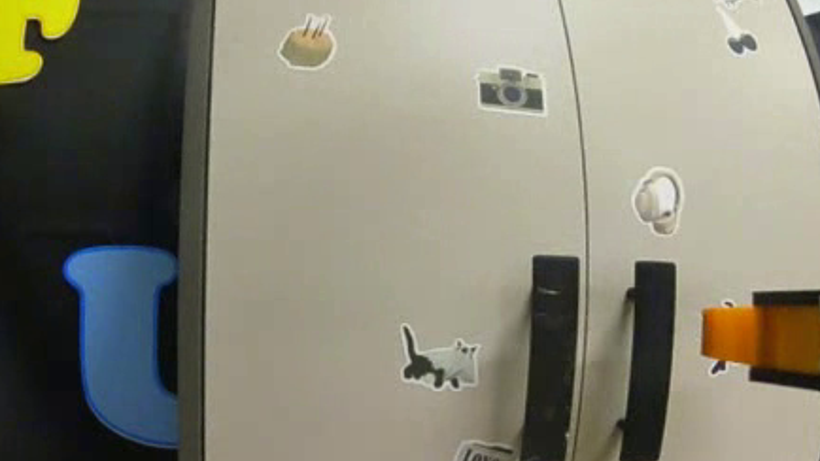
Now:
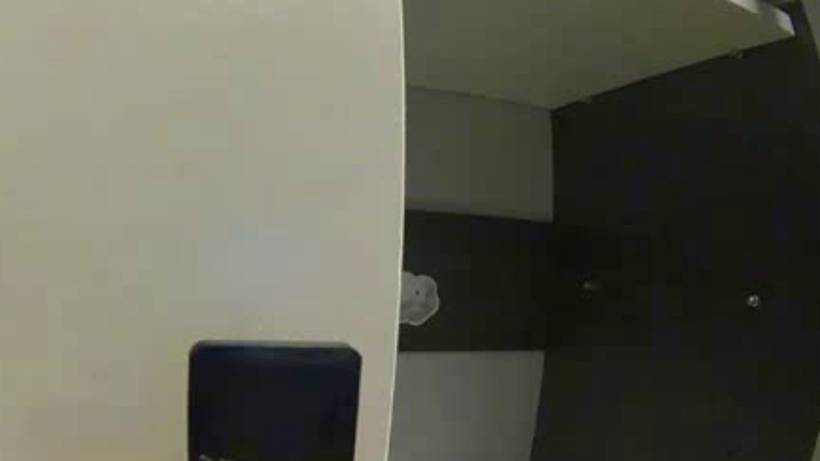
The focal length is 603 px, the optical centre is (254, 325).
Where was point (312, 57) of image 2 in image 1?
[553, 166]
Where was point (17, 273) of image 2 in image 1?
[462, 240]
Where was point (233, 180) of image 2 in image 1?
[531, 210]
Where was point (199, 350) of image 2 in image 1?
[538, 258]
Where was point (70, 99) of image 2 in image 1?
[475, 179]
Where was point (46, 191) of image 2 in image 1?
[470, 212]
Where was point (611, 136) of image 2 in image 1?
hidden
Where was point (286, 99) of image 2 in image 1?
[545, 181]
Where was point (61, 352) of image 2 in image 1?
[477, 268]
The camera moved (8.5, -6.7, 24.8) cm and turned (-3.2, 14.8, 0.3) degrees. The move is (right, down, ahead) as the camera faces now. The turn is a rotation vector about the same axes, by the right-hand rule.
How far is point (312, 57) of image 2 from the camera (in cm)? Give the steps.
In image 1: (553, 166)
Lens distortion: too large to triangulate
Estimated depth ≈ 12.7 cm
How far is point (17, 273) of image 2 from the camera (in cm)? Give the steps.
In image 1: (462, 240)
Lens distortion: too large to triangulate
Estimated depth ≈ 12.4 cm
